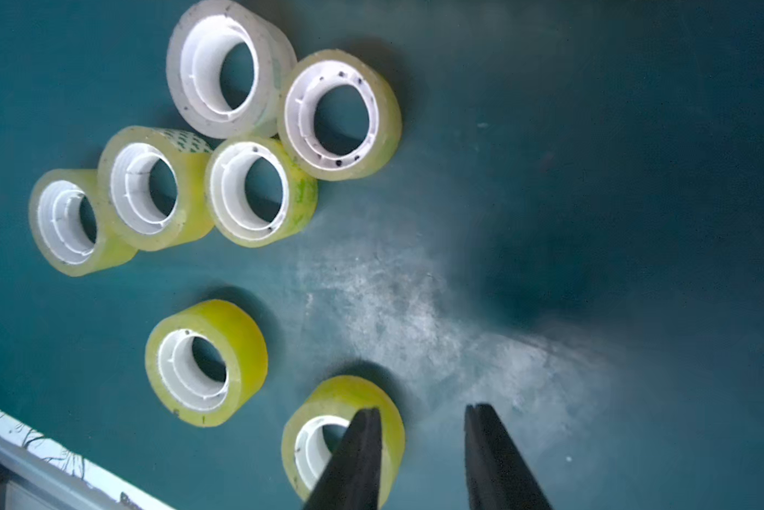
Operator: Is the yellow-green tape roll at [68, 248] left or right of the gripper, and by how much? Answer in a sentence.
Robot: I'd say 0.162 m to the left.
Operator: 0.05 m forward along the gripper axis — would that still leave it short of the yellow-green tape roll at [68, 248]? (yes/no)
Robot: Yes
